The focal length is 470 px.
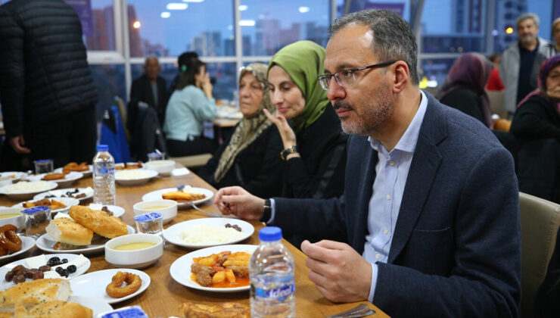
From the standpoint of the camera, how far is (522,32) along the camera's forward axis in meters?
5.46

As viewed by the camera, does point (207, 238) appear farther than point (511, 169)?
Yes

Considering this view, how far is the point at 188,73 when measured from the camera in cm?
541

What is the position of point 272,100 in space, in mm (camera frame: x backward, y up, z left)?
(-2457, 305, 37)

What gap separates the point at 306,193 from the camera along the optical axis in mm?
2109

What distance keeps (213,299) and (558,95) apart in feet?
9.39

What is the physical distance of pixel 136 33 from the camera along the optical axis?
7105 mm

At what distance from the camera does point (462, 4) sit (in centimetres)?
956

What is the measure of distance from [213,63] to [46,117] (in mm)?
4614

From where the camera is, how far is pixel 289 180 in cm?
218

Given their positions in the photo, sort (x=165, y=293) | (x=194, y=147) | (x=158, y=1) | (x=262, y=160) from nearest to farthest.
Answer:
(x=165, y=293)
(x=262, y=160)
(x=194, y=147)
(x=158, y=1)

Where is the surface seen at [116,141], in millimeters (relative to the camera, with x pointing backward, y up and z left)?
(-4457, 160, 1537)

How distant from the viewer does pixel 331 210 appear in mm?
1770

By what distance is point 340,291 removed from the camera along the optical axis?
1.06 meters

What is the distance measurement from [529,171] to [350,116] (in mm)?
1990

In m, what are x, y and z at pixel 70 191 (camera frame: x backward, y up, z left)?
(-2.12, -0.14, 0.94)

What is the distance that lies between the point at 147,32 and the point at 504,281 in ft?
22.6

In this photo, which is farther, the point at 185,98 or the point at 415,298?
the point at 185,98

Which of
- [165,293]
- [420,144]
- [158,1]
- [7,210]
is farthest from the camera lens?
[158,1]

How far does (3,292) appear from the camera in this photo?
37.6 inches

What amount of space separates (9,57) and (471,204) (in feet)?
9.91

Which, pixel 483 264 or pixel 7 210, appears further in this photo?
pixel 7 210

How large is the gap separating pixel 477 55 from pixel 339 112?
297 cm
